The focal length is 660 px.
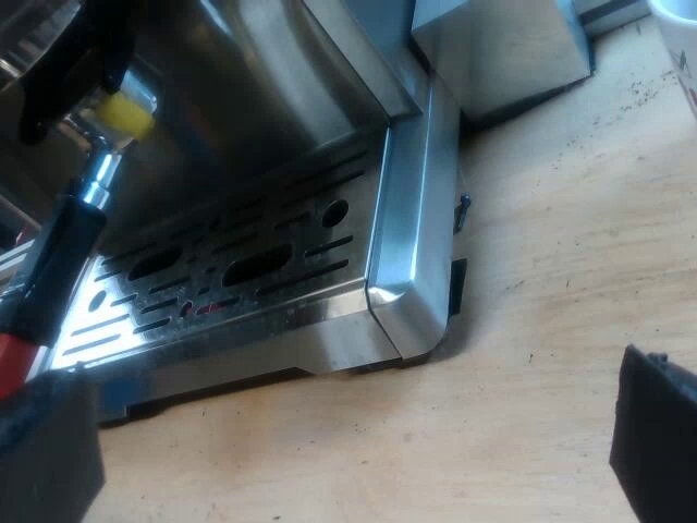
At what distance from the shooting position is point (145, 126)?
339 millimetres

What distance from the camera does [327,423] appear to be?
1.217 ft

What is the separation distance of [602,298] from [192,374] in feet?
0.81

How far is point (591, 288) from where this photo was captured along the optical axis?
0.31 metres

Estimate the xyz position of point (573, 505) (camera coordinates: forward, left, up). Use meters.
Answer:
(0.264, -0.085, -0.091)

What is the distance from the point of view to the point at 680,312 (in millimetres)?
280

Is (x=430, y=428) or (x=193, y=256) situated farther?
(x=193, y=256)

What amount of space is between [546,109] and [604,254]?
0.393ft

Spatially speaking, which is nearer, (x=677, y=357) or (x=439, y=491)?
(x=677, y=357)

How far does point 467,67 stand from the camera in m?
0.39

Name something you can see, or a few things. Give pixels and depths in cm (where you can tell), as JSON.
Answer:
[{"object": "steel box", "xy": [501, 55], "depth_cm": 38.4}, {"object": "white mug", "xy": [681, 44]}]

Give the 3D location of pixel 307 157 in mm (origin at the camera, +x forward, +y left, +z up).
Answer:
(420, 32, 73)

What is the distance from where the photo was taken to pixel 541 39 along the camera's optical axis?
37.3cm

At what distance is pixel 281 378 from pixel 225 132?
158 millimetres

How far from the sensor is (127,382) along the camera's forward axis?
439 mm

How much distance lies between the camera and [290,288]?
1.173 ft

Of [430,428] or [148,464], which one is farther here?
[148,464]
